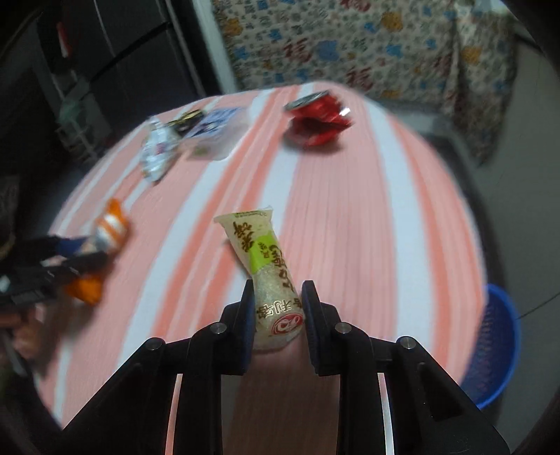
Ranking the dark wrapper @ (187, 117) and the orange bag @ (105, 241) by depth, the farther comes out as the dark wrapper.
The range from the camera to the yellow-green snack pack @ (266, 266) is 107 mm.
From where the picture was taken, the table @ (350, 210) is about 154 mm away.
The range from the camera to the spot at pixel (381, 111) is 236 mm.
